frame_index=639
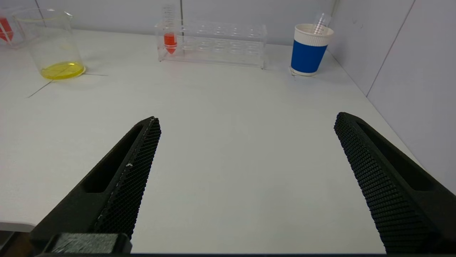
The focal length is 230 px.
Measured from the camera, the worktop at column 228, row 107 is 38.8 centimetres away.
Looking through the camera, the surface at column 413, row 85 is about 33.9 centimetres away.
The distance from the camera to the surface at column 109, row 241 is 6.3 centimetres.
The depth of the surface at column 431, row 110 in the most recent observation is 30.6 centimetres.
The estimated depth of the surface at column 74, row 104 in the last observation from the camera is 37.1 centimetres.
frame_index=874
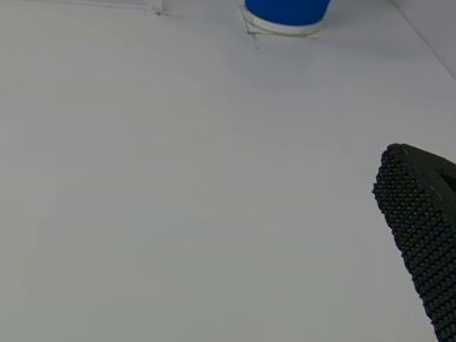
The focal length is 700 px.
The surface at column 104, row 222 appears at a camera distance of 32.4 centimetres.
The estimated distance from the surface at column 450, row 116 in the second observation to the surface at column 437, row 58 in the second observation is 8.4 centimetres.
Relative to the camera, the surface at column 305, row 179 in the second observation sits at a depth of 38.8 centimetres.
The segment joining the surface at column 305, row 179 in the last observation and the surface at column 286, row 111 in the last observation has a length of 6.8 centimetres.
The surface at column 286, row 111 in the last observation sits 44.2 centimetres from the camera.
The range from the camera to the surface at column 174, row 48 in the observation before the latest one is 51.3 centimetres.
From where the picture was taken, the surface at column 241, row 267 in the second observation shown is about 32.0 centimetres away.
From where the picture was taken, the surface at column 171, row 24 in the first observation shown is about 62.8 centimetres away.
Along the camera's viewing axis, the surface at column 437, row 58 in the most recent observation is 54.5 centimetres out.
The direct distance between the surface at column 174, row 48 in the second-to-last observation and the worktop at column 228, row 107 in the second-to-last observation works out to 22.5 centimetres.
